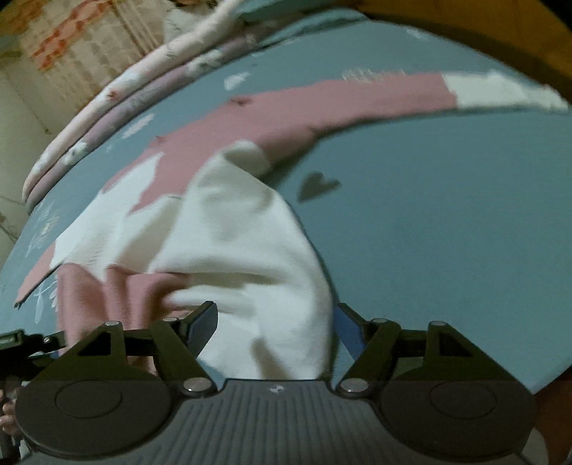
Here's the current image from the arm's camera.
- Which has the lower depth value, the spot at x=226, y=169 or the spot at x=230, y=353?
= spot at x=230, y=353
- what is distance of the spot at x=183, y=247 to the camera
[metres] Digits only.
= 0.211
- How far off is the spot at x=360, y=228 from whoever took this picture? [metres] Digits only.
= 0.204
- distance from camera to the spot at x=241, y=292? [metres] Digits only.
= 0.209
- Give the depth of the spot at x=132, y=230 relative to the camera. [metres] Digits only.
= 0.280
- What is the distance between the spot at x=241, y=292 and the spot at x=132, y=230, measured point to point? [metres] Digits only.
= 0.167
- Find the distance between the spot at x=117, y=217 and the camera. [metres] Digits only.
= 0.377
